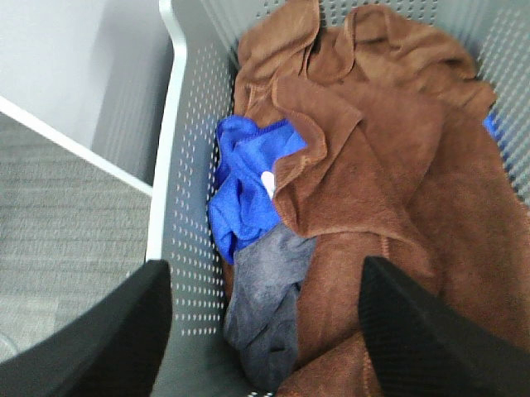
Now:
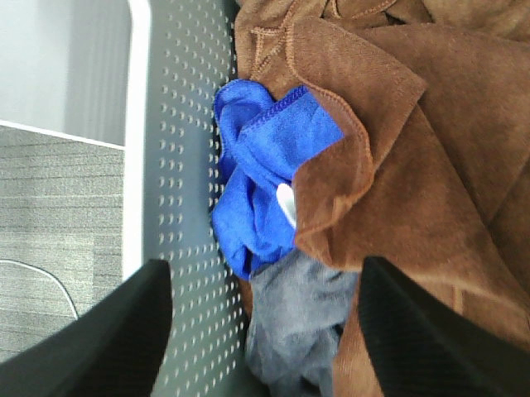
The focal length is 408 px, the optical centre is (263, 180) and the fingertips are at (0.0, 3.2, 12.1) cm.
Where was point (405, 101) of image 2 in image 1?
[349, 122]
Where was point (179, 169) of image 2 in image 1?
[190, 172]
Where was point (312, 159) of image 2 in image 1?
[287, 155]
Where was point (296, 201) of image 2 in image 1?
[276, 172]
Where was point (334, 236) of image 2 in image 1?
[300, 210]
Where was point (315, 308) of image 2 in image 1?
[284, 268]
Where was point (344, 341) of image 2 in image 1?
[304, 285]
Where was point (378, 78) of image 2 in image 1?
[332, 109]
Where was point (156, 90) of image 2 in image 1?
[182, 108]
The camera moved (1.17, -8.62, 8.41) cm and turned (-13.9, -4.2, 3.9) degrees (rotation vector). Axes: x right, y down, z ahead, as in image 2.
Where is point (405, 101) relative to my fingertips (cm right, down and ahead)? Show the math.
Same point in image 1: (349, 122)
Lens distortion: small
Without the rotation = (349, 122) rotated by (13.9, 4.2, -3.9) degrees = (380, 6)
Parallax in y = 6 − 101 = -95 px
Pixels from centre = 6 − 180 = -174 px
Depth = (focal length × move down − pixels from centre × move ahead) ÷ parallax = (408 × (-8.62) − (-174) × 8.41) ÷ (-95) = (-3516.96 − (-1463.34)) ÷ (-95) = -2053.62 ÷ (-95) = 21.6 cm
Right of the camera = (x − centre x) × depth ÷ focal length = (405 − 263) × 21.6 ÷ 408 = 7.5 cm
Down from the camera = (y − centre y) × depth ÷ focal length = (101 − 180) × 21.6 ÷ 408 = -4.2 cm
From the fingertips = (right, down, depth) − fingertips = (7.5, -4.2, 21.6) − (0.0, 3.2, 12.1) = (7.5, -7.4, 9.5) cm
Between the fingers? no
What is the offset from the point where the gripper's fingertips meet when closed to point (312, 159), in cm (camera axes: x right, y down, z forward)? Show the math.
Same point in image 1: (287, 155)
Lens distortion: small
Without the rotation = (287, 155) rotated by (13.9, 4.2, -3.9) degrees = (314, 49)
Parallax in y = 49 − 159 = -110 px
Pixels from centre = 49 − 180 = -131 px
Depth = (focal length × move down − pixels from centre × move ahead) ÷ parallax = (408 × (-8.62) − (-131) × 8.41) ÷ (-110) = (-3516.96 − (-1101.71)) ÷ (-110) = -2415.25 ÷ (-110) = 22.0 cm
Right of the camera = (x − centre x) × depth ÷ focal length = (312 − 263) × 22.0 ÷ 408 = 2.6 cm
Down from the camera = (y − centre y) × depth ÷ focal length = (159 − 180) × 22.0 ÷ 408 = -1.1 cm
From the fingertips = (right, down, depth) − fingertips = (2.6, -1.1, 22.0) − (0.0, 3.2, 12.1) = (2.6, -4.3, 9.9) cm
Between the fingers? no
